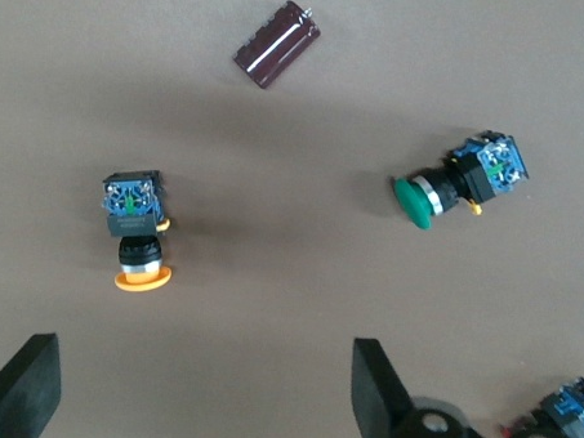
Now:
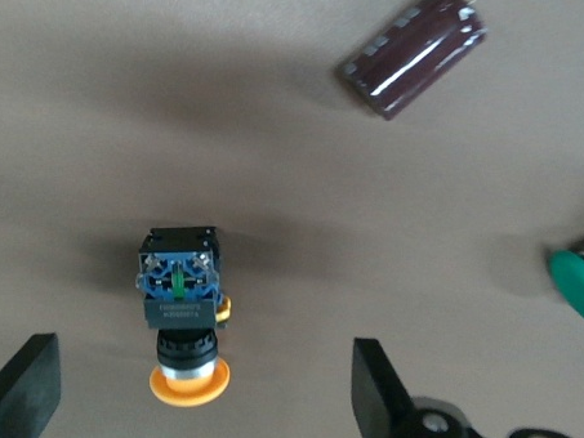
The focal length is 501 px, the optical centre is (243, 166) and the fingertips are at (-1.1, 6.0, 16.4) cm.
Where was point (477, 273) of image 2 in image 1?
[344, 199]
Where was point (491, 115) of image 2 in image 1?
[340, 85]
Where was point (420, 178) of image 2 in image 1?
[296, 131]
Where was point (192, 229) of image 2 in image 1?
[142, 171]
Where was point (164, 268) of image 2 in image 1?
[119, 193]
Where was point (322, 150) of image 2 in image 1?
[227, 113]
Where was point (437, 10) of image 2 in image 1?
[286, 16]
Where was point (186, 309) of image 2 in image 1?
[135, 221]
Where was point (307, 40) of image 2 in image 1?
[212, 39]
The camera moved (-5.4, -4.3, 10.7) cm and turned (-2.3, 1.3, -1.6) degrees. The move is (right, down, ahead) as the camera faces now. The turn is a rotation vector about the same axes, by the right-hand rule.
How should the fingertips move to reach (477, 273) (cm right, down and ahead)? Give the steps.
In image 1: (344, 199)
Lens distortion: small
Without the rotation = (344, 199) rotated by (2.3, -1.3, 1.6) degrees = (331, 181)
Disparity in x = 331 − 477 = -146 px
Pixels from centre = 331 − 243 = 88 px
Depth = (focal length × move right − pixels from centre × move ahead) ÷ disparity = (501 × (-5.4) − 88 × 10.7) ÷ (-146) = (-2705.4 − 941.6) ÷ (-146) = -3647 ÷ (-146) = 25.0 cm
Right of the camera = (x − centre x) × depth ÷ focal length = (477 − 243) × 25.0 ÷ 501 = 11.7 cm
Down from the camera = (y − centre y) × depth ÷ focal length = (273 − 166) × 25.0 ÷ 501 = 5.3 cm
From the fingertips = (right, down, depth) − fingertips = (11.7, 5.3, 25.0) − (-1.1, 6.0, 16.4) = (12.8, -0.7, 8.6) cm
If I closed now, would that point be between the fingertips? no
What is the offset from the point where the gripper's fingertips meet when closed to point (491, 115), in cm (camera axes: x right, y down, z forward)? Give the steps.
In image 1: (340, 85)
Lens distortion: small
Without the rotation = (340, 85) rotated by (2.3, -1.3, 1.6) degrees = (331, 67)
Disparity in x = 331 − 491 = -160 px
Pixels from centre = 331 − 243 = 88 px
Depth = (focal length × move right − pixels from centre × move ahead) ÷ disparity = (501 × (-5.4) − 88 × 10.7) ÷ (-160) = (-2705.4 − 941.6) ÷ (-160) = -3647 ÷ (-160) = 22.8 cm
Right of the camera = (x − centre x) × depth ÷ focal length = (491 − 243) × 22.8 ÷ 501 = 11.3 cm
Down from the camera = (y − centre y) × depth ÷ focal length = (115 − 166) × 22.8 ÷ 501 = -2.3 cm
From the fingertips = (right, down, depth) − fingertips = (11.3, -2.3, 22.8) − (-1.1, 6.0, 16.4) = (12.4, -8.3, 6.4) cm
If I closed now, would that point be between the fingertips? no
